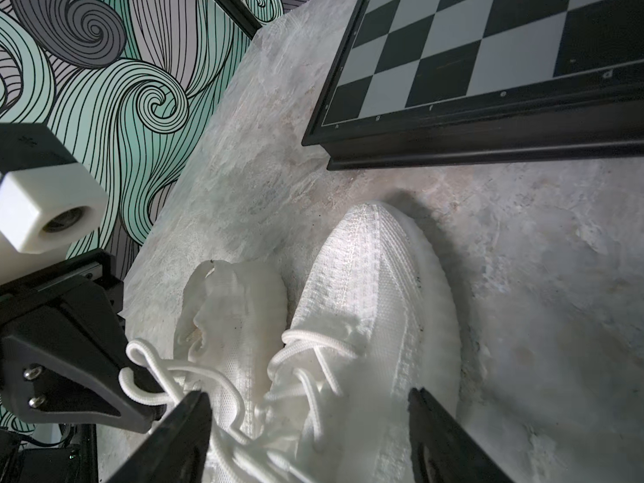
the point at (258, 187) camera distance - 359 millimetres.
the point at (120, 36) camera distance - 529 millimetres.
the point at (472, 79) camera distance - 161 millimetres.
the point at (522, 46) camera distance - 149 millimetres.
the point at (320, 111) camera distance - 239 millimetres.
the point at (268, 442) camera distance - 127 millimetres.
